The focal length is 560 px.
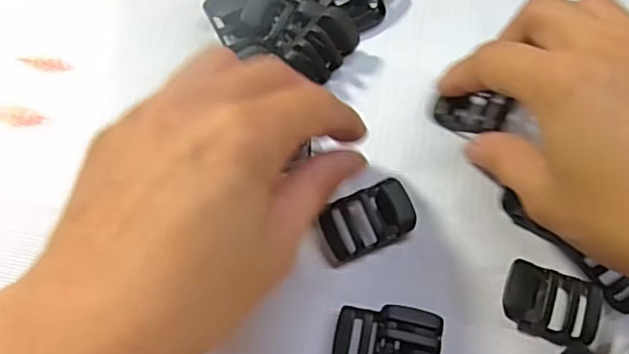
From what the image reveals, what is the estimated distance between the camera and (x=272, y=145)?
16.4 centimetres

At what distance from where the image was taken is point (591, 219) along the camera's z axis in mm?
170

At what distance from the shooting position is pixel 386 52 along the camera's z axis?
26.9 cm

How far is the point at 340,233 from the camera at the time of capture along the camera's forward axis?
0.228m

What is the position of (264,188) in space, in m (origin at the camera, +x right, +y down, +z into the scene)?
(-0.014, 0.003, 0.163)

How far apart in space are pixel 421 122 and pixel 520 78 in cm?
7.0

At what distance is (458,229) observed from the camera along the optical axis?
0.236 metres

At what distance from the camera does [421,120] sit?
25.7 centimetres

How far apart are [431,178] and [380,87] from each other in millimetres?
51

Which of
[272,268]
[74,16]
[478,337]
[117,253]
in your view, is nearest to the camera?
[117,253]

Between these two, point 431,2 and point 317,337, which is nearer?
point 317,337

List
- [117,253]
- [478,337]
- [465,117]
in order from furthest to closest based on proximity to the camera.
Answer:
[465,117] > [478,337] > [117,253]

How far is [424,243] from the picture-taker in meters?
0.235

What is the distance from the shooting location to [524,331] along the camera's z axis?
0.221 metres

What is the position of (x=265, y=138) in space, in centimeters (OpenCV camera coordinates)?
(-1.4, -1.1, 16.1)

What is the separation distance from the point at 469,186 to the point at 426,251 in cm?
3.5

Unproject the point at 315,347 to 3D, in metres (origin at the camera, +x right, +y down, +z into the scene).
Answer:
(0.001, 0.066, 0.220)

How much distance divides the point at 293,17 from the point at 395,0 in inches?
2.37

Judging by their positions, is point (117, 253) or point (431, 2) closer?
point (117, 253)

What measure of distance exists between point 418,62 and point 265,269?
14.3 centimetres

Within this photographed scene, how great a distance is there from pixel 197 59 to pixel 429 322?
13.1 centimetres

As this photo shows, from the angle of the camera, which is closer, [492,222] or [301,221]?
[301,221]

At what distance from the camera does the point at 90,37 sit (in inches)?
10.77
